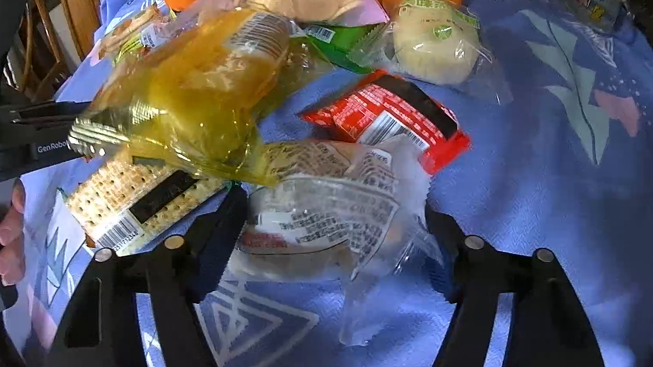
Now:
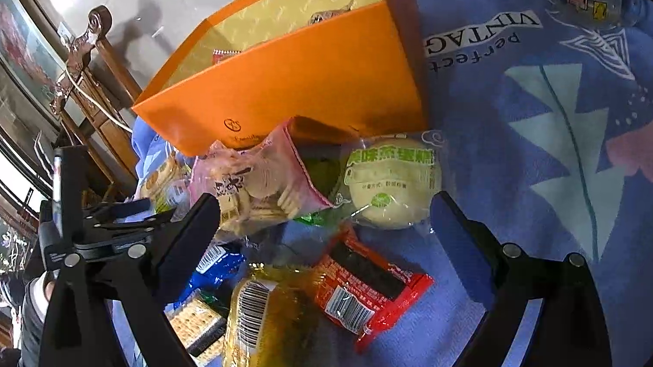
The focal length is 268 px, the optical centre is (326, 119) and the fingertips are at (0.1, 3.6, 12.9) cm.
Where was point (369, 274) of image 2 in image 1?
[424, 105]
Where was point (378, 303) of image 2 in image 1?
[434, 136]
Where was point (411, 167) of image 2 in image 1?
[462, 22]
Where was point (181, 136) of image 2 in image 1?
out of view
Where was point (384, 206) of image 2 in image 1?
[442, 40]
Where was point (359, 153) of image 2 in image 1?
out of view
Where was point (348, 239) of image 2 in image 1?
[391, 74]
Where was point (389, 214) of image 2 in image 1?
[444, 50]
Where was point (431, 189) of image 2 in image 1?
[479, 44]
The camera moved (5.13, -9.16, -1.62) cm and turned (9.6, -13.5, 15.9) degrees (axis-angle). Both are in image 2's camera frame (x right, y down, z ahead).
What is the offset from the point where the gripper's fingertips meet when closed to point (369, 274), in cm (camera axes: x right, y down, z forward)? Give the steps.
In image 1: (424, 105)
Lens distortion: too large to triangulate
Depth ≈ 12.9 cm
Right of the camera ≈ 2.4 cm
Down from the camera ≈ 8.5 cm
From the fingertips = (right, down, depth) - fingertips = (2.4, 8.5, 12.9) - (0.1, 3.6, 12.9) = (2.3, 4.9, 0.0) cm
Between the fingers? no
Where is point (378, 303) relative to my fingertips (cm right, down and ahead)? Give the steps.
In image 1: (434, 136)
Lens distortion: too large to triangulate
Depth ≈ 11.6 cm
Right of the camera ≈ 2.8 cm
Down from the camera ≈ 9.8 cm
From the fingertips = (right, down, depth) - fingertips = (2.8, 9.8, 11.6) - (0.1, 3.6, 12.9) = (2.7, 6.2, -1.3) cm
Between the fingers? no
